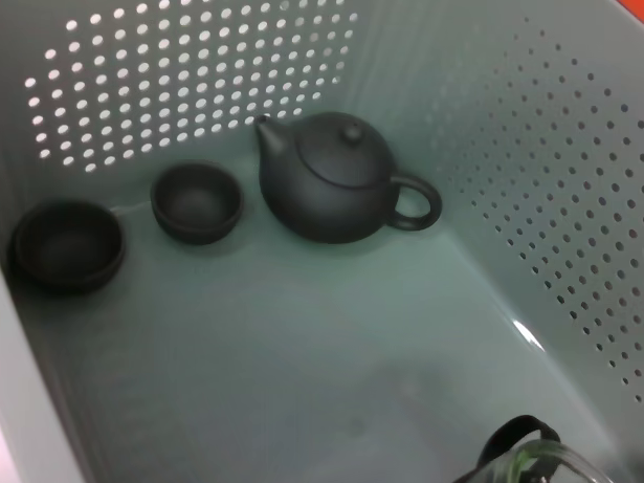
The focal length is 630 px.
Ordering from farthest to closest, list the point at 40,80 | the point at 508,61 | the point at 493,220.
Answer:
the point at 493,220 > the point at 508,61 > the point at 40,80

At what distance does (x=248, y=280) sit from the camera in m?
0.343

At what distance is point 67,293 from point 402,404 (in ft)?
0.587

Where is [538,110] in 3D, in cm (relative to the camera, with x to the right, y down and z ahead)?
(10.6, -6.4, 31.2)

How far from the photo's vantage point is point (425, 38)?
354 mm

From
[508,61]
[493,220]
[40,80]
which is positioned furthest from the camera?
[493,220]

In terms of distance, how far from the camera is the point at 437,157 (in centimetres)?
38.6

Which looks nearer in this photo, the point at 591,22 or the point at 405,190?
the point at 591,22

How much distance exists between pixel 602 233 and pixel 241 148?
20.3 centimetres

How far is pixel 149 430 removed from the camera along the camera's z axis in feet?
0.974

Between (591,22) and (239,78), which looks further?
(239,78)

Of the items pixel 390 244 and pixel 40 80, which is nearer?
pixel 40 80

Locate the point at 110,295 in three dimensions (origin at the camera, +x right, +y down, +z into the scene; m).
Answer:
(-0.109, 0.028, 0.328)

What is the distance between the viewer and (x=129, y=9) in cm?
26.7

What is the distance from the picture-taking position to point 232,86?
33.9 cm

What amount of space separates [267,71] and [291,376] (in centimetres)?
16.2

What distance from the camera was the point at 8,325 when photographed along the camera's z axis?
0.141 meters

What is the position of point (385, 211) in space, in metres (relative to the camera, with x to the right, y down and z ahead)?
(0.036, -0.017, 0.358)

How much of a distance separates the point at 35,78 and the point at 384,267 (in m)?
0.205

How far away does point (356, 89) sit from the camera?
394mm

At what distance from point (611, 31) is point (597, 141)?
0.163ft

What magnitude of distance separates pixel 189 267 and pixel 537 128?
0.636 feet

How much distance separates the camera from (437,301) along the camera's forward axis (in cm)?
36.8
